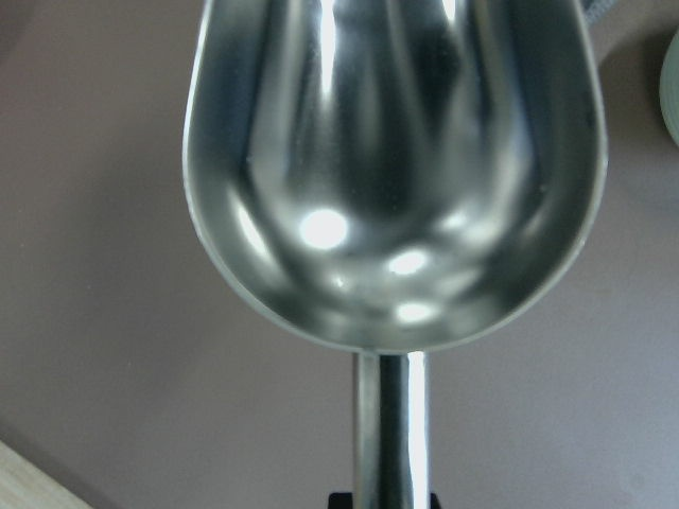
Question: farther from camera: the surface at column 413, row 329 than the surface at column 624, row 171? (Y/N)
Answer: N

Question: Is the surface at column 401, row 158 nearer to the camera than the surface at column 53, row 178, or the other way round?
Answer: The surface at column 401, row 158

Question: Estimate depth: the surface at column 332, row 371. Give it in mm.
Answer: About 317mm

